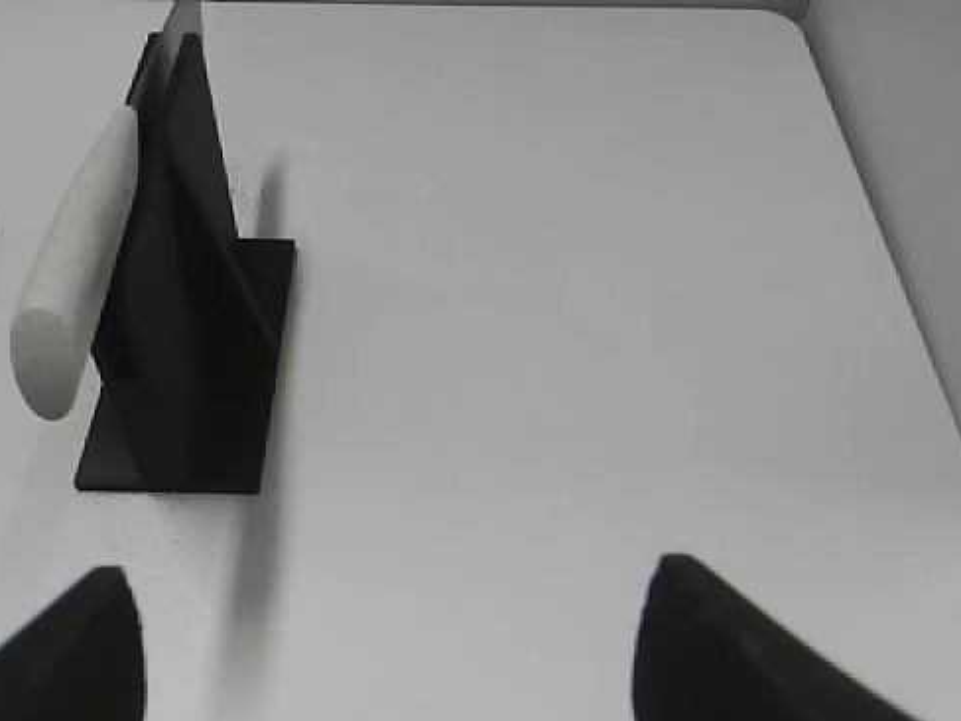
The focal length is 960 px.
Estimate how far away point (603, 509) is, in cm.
40.4
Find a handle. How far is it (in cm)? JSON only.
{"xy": [75, 259], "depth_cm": 28.5}
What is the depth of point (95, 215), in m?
0.304
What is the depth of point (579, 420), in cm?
43.1
